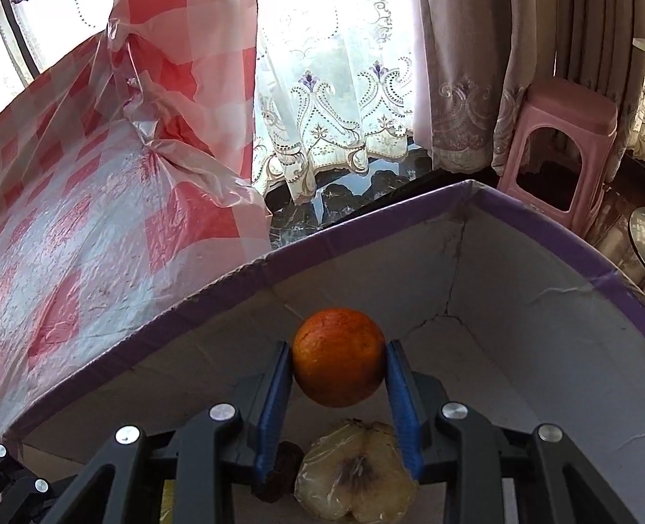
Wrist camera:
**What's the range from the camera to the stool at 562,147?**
Maybe 0.961 m.

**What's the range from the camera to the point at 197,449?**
Maybe 0.062 m.

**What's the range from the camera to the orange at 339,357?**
Maybe 0.106 m.

